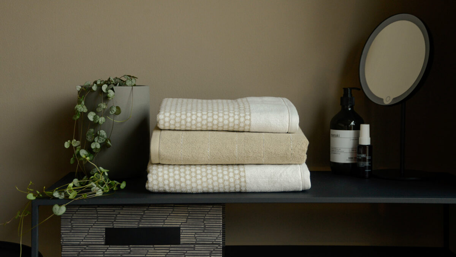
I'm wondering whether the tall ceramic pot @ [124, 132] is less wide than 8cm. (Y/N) N
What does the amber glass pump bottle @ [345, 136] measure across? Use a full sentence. Side to side, the width of the amber glass pump bottle @ [345, 136] is about 6.4cm.
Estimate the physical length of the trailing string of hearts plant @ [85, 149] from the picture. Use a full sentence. In the real world, the longest dimension of the trailing string of hearts plant @ [85, 149] is about 41.3cm.
